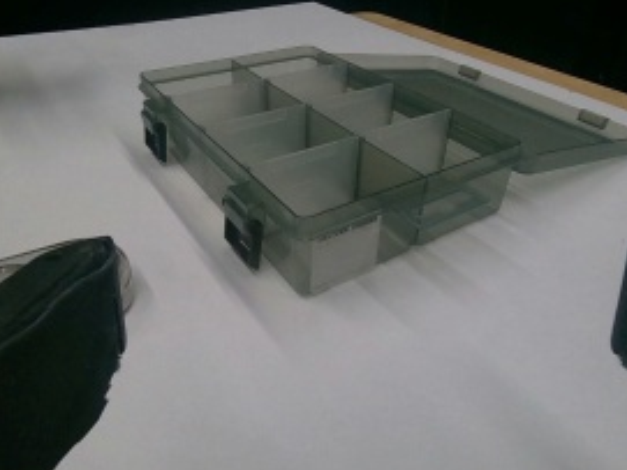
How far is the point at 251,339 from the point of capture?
196 mm

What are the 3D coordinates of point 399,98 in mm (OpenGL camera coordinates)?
(52, 84, -304)

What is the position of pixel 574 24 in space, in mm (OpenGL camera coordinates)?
(685, 552, -1282)

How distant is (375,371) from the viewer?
185mm

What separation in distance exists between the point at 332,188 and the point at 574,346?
127 mm

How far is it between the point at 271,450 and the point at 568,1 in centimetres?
145.5

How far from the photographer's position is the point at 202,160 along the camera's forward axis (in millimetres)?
261

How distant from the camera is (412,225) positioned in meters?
0.228

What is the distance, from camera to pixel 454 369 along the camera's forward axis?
18.6 centimetres

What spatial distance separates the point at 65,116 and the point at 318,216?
0.850 feet

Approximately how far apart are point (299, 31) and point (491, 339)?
463 millimetres

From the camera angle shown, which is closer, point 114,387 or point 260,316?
point 114,387

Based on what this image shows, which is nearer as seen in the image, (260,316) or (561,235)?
(260,316)

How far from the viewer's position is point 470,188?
0.785ft

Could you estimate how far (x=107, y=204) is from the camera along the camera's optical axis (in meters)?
0.270

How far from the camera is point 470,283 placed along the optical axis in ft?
0.735

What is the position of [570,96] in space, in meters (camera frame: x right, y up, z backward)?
(0.216, 0.117, -0.414)

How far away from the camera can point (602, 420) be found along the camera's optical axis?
0.558 feet

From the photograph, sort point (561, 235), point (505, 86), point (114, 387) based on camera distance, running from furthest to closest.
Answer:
point (505, 86) → point (561, 235) → point (114, 387)

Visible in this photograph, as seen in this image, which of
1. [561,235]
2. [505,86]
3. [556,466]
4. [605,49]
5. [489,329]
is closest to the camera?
[556,466]

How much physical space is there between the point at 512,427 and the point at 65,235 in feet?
0.701

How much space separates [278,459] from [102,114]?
0.295 metres

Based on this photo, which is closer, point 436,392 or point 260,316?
point 436,392
